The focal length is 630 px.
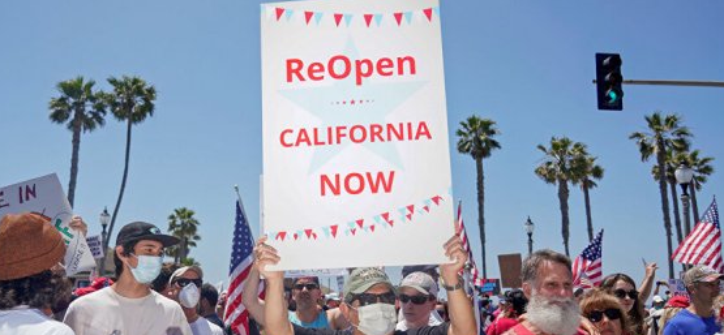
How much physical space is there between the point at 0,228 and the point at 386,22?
96.5 inches

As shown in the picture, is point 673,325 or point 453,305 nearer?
point 453,305

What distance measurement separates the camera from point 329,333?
12.4ft

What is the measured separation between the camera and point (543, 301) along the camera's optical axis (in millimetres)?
4070

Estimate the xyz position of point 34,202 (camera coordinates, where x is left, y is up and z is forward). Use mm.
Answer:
(3600, -386, 6756)

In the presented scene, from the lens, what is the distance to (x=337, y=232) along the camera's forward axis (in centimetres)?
356

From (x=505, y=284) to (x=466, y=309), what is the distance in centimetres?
1602

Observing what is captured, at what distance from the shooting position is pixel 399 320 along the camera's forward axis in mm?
6324

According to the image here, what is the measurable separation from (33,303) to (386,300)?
193cm

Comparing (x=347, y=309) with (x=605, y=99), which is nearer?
(x=347, y=309)

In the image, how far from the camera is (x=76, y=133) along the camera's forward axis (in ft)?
127

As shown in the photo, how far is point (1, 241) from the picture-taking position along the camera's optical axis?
3.15 meters

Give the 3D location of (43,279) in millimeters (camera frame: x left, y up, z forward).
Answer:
(1653, -582, 3187)

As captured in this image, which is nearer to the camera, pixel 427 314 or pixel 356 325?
pixel 356 325

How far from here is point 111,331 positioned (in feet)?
13.1

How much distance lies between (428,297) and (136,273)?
8.66 feet

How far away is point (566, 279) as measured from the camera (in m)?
4.22

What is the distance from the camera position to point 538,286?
4.26 metres

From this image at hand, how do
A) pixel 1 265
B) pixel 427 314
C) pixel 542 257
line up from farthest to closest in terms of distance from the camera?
pixel 427 314 > pixel 542 257 > pixel 1 265

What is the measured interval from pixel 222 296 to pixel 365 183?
308 inches

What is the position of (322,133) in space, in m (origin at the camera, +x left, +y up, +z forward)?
(0.23, 0.20, 3.69)

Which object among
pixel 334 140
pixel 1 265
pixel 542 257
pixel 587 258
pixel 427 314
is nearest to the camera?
pixel 1 265

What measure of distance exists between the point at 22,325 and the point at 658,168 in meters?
53.5
